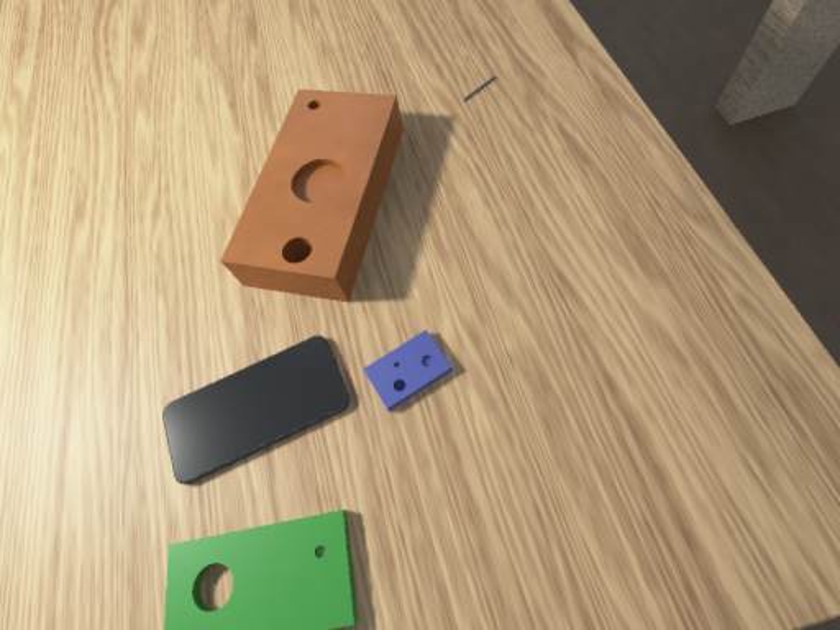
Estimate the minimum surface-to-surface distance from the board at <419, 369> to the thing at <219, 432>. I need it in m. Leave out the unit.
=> 0.019
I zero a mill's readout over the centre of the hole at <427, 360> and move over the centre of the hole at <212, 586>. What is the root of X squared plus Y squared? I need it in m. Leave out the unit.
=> 0.227
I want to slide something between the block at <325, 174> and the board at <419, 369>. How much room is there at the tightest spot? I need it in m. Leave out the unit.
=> 0.067
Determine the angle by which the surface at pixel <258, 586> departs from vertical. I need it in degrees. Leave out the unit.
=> 90
